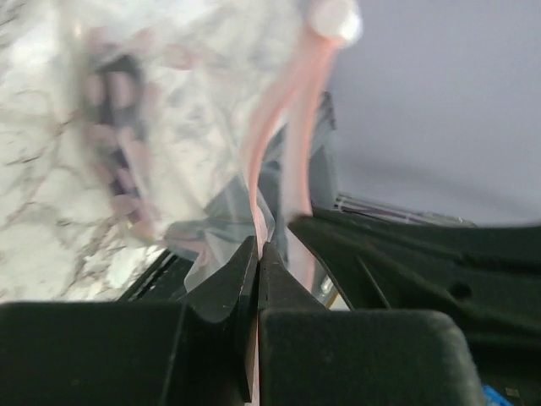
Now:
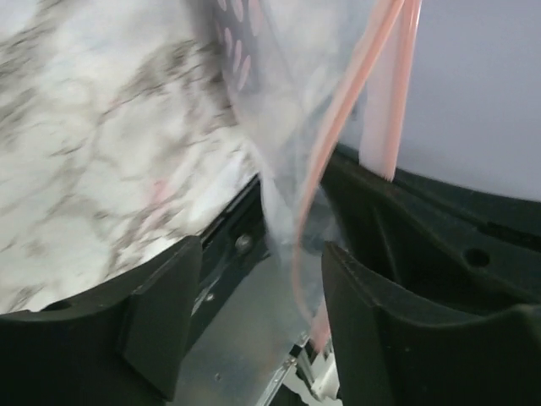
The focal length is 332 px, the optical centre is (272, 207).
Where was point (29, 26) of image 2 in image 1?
out of view
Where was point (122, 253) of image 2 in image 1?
[89, 260]
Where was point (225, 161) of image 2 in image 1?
[194, 170]
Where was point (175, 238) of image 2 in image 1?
[143, 248]
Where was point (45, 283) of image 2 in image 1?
[6, 290]
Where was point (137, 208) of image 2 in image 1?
[102, 216]
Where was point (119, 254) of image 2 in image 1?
[85, 261]
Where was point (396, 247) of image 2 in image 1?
moved
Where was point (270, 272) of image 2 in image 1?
hidden
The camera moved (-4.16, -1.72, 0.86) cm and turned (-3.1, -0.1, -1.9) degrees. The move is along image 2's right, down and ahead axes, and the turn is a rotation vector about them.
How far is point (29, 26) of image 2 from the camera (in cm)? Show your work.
In image 1: out of view, so can't triangulate
Depth by eye ~ 23.4 cm
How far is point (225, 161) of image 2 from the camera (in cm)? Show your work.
In image 1: (194, 170)
Lens distortion: small
Without the rotation = (194, 170) rotated by (3.1, 0.1, 1.9) degrees = (196, 149)
Disparity in x = 196 - 225 = -29 px
Pixels from centre = 196 - 272 = -76 px
Depth = (focal length * move right - pixels from centre * move ahead) / disparity = (332 * (-4.16) - (-76) * 0.86) / (-29) = (-1381.12 - (-65.36)) / (-29) = -1315.76 / (-29) = 45.4 cm
